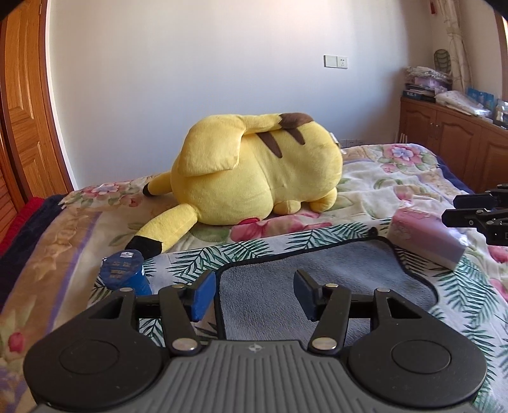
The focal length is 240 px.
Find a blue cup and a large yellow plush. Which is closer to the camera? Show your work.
Blue cup: pixel (125, 270), depth: about 26.3 cm
Large yellow plush: pixel (254, 172), depth: about 44.4 cm
Comparison: 26.3 < 44.4
Closer to the camera: blue cup
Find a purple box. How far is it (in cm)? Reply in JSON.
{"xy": [425, 235], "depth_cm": 31.1}
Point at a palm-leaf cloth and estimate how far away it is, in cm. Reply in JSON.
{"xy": [254, 248], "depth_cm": 38.4}
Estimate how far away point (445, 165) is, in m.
0.685
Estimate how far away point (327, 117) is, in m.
1.372
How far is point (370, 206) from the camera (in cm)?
50.4
